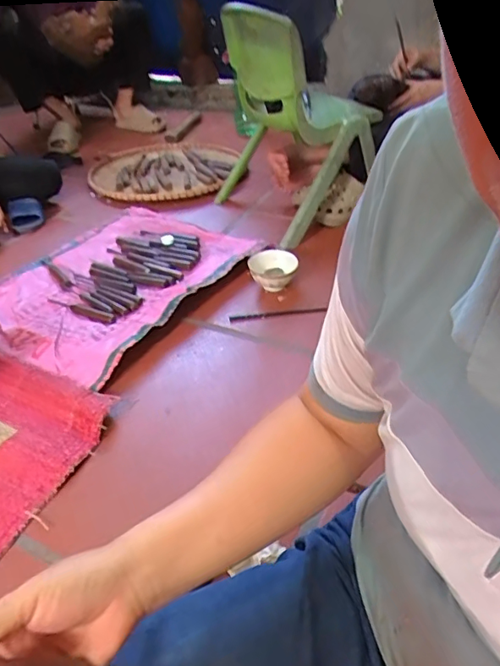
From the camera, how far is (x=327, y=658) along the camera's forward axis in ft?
1.26

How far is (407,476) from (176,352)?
0.72 meters

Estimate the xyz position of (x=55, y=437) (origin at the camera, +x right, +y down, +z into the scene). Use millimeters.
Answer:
(-303, 163, 805)

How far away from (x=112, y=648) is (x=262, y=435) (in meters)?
0.17

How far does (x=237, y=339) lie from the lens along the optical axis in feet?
3.27

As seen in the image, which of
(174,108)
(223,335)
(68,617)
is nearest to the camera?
(68,617)

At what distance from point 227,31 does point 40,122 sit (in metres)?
1.00

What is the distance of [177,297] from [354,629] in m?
0.72

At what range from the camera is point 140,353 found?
0.94m

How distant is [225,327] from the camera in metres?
1.03

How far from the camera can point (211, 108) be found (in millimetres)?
2039

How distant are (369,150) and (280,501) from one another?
1072mm

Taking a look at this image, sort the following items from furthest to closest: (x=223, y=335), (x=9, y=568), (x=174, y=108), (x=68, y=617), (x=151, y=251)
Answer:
(x=174, y=108), (x=151, y=251), (x=223, y=335), (x=9, y=568), (x=68, y=617)

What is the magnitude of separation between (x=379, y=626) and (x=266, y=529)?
104mm

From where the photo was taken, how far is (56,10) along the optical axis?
1.22 meters

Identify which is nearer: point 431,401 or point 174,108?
point 431,401

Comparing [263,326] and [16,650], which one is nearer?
[16,650]

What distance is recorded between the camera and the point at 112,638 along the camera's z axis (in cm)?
32.3

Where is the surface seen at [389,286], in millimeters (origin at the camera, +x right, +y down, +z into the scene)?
(75, -25, 281)

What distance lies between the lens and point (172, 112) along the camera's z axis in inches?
79.10

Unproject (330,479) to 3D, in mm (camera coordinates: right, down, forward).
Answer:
(62, 113, 401)

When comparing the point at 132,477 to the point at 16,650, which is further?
the point at 132,477

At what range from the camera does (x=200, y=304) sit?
3.395ft
